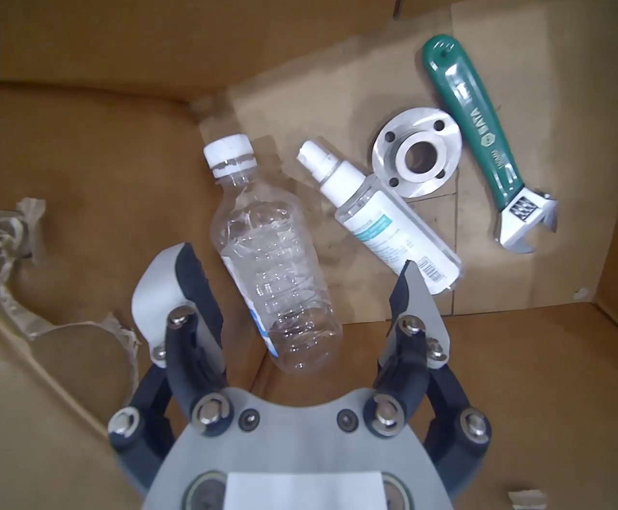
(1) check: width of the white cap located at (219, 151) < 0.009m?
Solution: No.
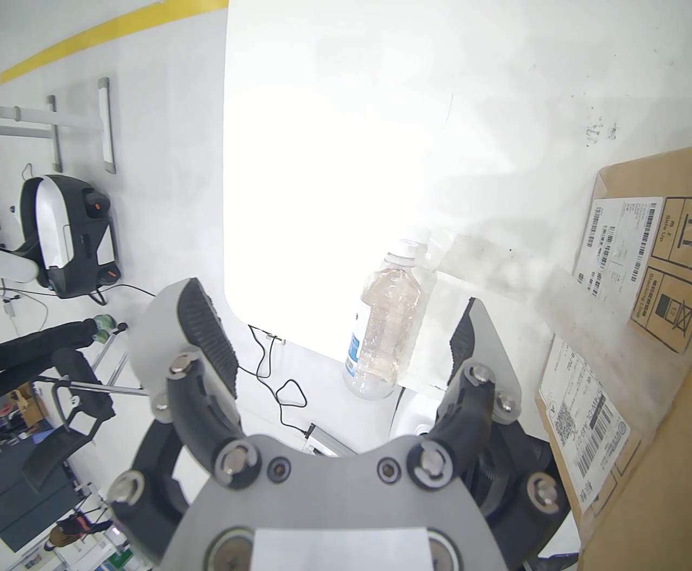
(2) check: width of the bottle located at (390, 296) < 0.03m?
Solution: No.
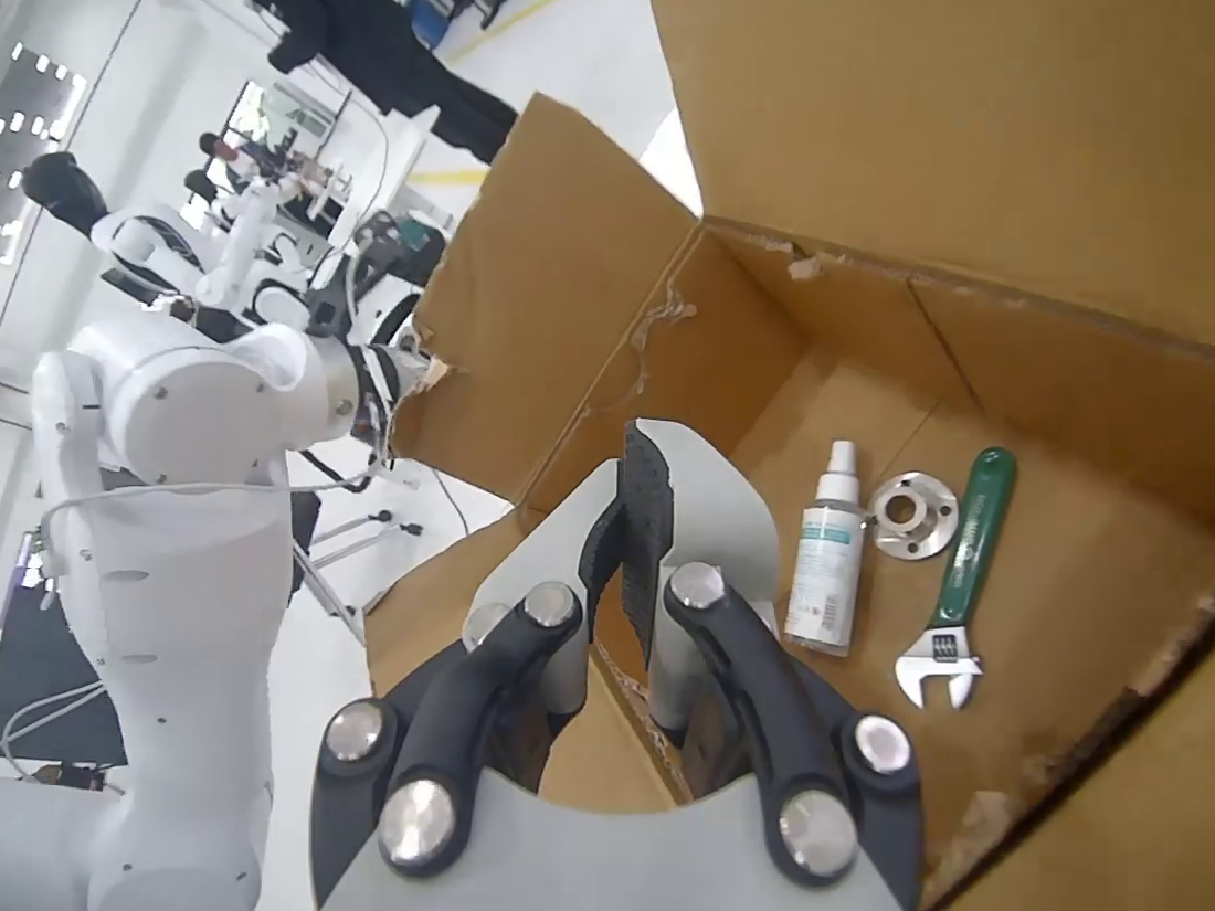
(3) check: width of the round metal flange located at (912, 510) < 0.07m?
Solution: Yes.
